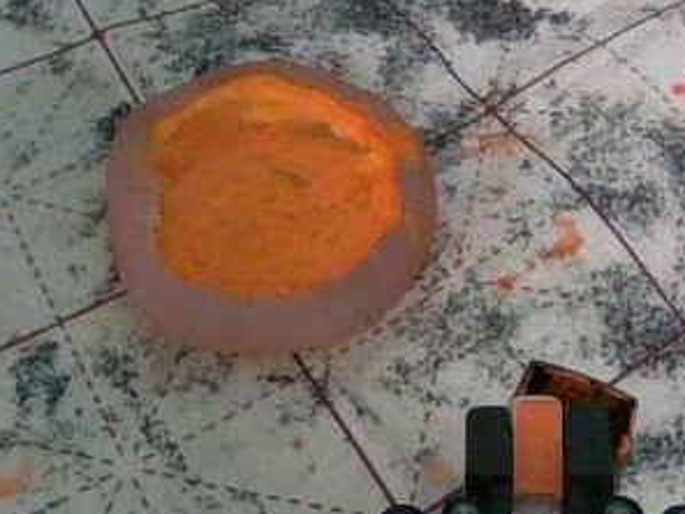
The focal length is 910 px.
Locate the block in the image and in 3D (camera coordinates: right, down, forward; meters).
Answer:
(538, 450), at (0.033, 0.032, 0.153)

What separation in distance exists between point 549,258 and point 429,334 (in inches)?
1.70

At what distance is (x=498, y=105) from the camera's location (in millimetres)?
305

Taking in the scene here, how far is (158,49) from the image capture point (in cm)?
32.5

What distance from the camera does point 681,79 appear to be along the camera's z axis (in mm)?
300

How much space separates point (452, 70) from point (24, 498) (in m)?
0.184

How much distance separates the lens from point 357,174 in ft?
0.905

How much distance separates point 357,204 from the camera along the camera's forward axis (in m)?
0.270

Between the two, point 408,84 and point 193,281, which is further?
point 408,84

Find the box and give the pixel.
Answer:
(595, 392)

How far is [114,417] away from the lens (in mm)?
254

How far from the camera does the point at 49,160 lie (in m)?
0.300

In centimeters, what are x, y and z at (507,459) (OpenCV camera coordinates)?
(2.7, 3.2, 14.9)

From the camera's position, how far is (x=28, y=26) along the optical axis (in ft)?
1.092

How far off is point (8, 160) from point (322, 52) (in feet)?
0.352

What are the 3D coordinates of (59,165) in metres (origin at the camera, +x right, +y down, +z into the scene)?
(-0.087, -0.029, 0.299)

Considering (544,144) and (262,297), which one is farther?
(544,144)

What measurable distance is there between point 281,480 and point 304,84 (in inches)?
4.85

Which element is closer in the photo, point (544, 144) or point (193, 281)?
point (193, 281)
